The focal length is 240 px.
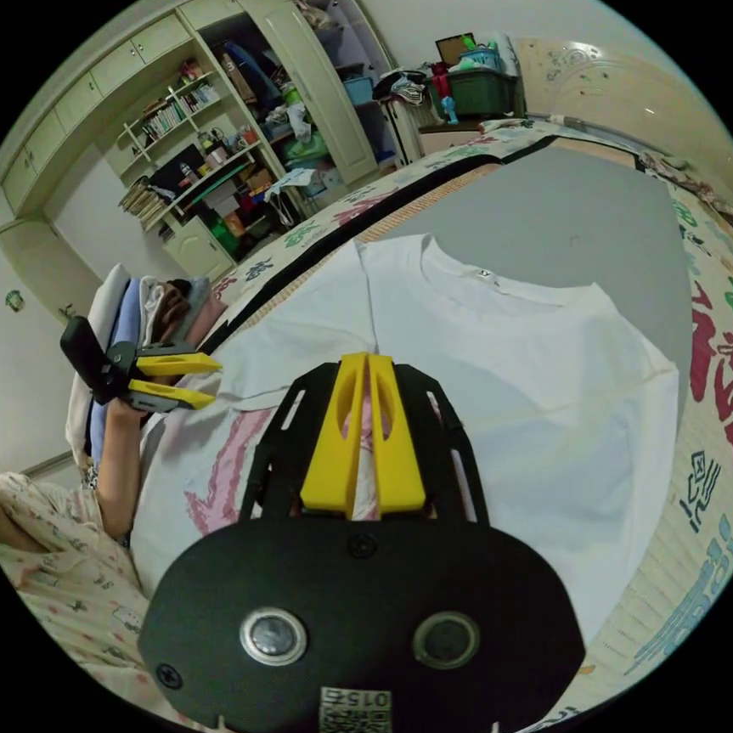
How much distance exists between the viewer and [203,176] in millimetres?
2118

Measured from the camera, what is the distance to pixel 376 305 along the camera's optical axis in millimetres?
379

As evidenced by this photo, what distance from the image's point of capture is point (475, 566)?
4.1 centimetres

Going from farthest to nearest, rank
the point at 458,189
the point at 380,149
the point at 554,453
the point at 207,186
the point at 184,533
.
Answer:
1. the point at 380,149
2. the point at 207,186
3. the point at 458,189
4. the point at 184,533
5. the point at 554,453

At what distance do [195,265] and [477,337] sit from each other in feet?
12.23

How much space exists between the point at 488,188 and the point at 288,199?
324.0 cm

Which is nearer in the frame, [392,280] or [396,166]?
[392,280]

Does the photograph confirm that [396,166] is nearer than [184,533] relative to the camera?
No

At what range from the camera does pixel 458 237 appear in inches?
16.34

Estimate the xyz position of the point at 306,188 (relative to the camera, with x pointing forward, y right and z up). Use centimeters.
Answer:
(284.0, -87.8, 257.5)

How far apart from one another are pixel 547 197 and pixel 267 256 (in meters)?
0.94

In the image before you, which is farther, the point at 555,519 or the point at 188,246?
the point at 188,246

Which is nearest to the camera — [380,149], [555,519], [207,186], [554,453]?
[555,519]

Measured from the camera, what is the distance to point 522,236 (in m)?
0.35

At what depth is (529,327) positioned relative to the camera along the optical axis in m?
0.26

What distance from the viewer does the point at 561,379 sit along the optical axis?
21.1 cm

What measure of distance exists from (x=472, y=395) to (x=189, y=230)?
370.7 cm

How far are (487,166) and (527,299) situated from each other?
0.76m

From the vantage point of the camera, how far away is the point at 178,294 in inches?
23.54

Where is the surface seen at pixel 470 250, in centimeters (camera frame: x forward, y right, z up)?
(38.0, 18.9, 21.0)

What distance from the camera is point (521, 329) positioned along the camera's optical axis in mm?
261

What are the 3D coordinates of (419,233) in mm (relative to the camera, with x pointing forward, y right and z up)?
(467, 115, 288)

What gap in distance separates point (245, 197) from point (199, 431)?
374.9 cm
